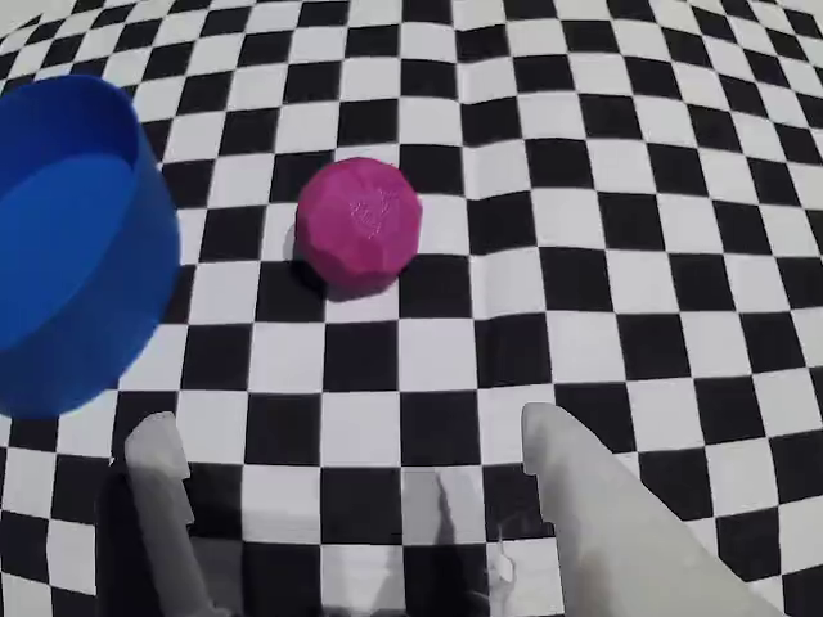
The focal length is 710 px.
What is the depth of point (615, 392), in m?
0.18
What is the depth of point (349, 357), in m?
0.18
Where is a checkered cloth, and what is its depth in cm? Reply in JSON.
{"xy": [610, 157], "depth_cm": 21.5}
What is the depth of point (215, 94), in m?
0.23
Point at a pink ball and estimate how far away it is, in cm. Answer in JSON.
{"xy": [358, 208], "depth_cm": 16.8}
